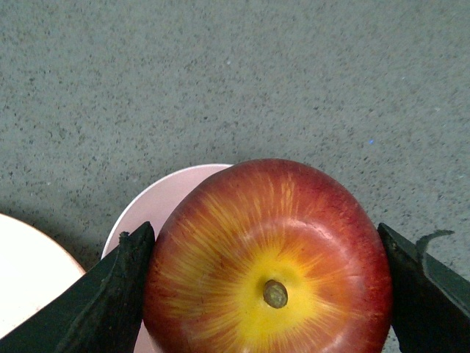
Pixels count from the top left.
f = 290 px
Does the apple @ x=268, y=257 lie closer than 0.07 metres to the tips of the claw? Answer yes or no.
Yes.
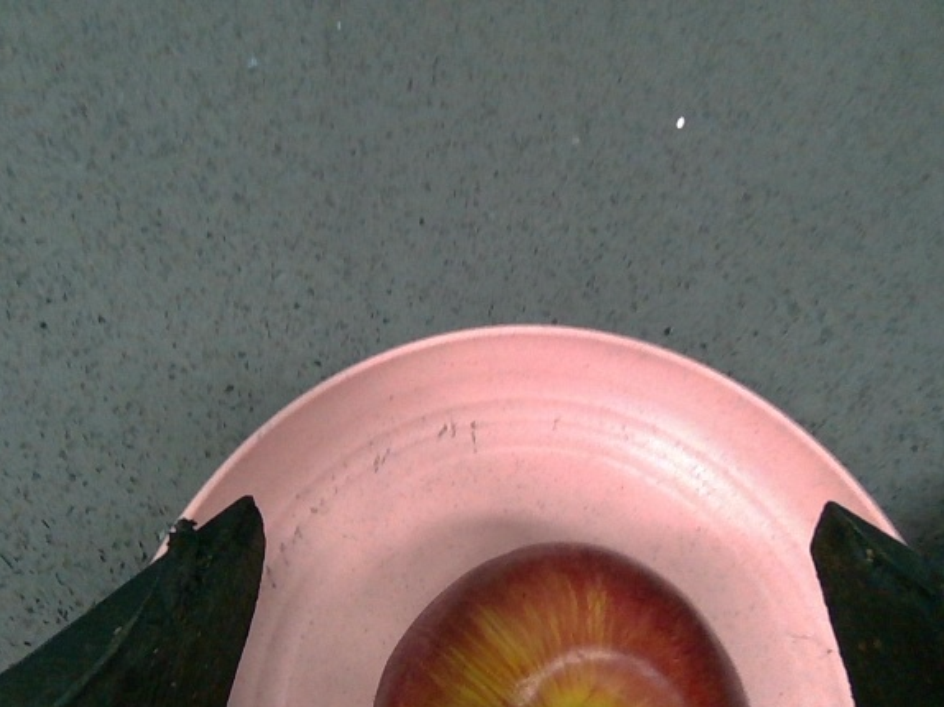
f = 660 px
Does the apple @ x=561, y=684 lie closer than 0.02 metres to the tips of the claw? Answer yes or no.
No.
